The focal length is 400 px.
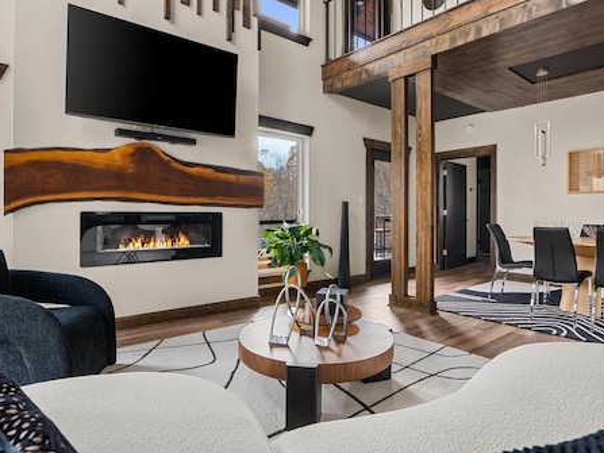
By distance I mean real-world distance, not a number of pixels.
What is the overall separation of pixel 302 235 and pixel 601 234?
2.74m

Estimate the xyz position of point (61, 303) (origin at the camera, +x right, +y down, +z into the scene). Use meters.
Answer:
(-1.47, 0.47, 2.51)

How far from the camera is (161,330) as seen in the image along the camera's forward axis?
345 centimetres

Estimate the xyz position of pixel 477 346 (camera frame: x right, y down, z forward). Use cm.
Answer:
(134, 91, 306)

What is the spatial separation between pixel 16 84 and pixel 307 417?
123 inches

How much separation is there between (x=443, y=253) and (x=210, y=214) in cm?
462

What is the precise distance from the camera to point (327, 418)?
199 centimetres

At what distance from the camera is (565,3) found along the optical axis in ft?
9.79

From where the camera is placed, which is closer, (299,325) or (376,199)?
(299,325)

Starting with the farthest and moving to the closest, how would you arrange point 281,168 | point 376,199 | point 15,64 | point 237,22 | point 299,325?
1. point 376,199
2. point 281,168
3. point 237,22
4. point 15,64
5. point 299,325

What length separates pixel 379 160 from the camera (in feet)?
20.6

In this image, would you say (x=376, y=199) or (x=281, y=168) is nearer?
(x=281, y=168)

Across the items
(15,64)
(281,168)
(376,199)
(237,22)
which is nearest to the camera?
(15,64)

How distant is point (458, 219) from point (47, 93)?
671 cm

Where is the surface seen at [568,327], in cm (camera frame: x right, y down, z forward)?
(237, 90, 356)

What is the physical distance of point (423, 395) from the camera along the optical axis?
222 cm

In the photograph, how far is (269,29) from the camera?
15.8 ft

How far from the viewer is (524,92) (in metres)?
5.36

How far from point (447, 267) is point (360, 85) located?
379 centimetres

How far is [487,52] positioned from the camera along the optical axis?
390 centimetres

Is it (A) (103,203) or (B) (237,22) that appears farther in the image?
(B) (237,22)

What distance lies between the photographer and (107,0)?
342 centimetres

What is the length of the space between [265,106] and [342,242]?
202 cm
